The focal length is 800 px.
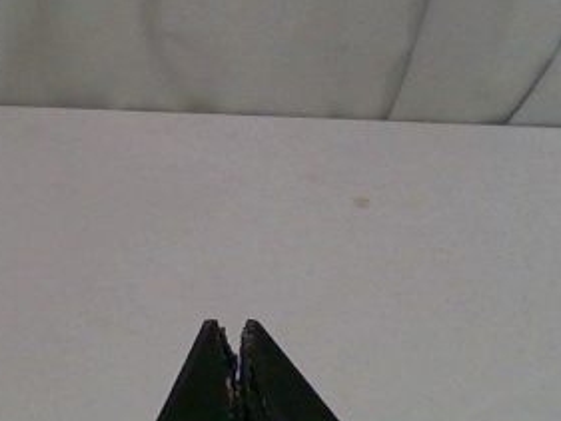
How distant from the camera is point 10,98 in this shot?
51.5 centimetres

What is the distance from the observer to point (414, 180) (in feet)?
1.602

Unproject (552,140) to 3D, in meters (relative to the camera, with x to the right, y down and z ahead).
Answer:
(0.170, -0.046, 0.540)

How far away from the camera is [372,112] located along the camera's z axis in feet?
1.751

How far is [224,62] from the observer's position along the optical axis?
0.501m

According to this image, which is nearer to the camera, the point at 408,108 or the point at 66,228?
the point at 66,228

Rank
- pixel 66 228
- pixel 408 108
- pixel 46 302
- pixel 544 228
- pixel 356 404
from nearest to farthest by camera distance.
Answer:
pixel 356 404 < pixel 46 302 < pixel 66 228 < pixel 544 228 < pixel 408 108

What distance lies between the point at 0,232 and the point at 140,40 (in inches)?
5.97

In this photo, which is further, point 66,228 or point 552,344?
point 66,228

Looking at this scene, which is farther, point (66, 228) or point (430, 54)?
point (430, 54)

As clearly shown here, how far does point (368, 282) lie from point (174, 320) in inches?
3.95

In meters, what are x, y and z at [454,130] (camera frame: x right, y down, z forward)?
(0.111, -0.053, 0.540)

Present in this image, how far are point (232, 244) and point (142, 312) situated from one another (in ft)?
0.231

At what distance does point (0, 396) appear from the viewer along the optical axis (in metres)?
0.325

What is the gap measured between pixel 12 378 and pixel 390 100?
303 mm

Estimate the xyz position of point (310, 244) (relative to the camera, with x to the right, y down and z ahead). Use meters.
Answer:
(0.014, 0.018, 0.431)

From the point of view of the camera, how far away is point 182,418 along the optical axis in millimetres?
79

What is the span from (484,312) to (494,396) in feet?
0.175

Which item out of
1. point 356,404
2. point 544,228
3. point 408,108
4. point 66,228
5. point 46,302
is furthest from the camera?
point 408,108

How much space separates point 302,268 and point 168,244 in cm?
7.1

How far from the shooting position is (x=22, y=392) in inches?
12.94

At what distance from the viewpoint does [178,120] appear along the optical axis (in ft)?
1.719

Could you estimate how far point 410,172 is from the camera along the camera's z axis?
496 millimetres
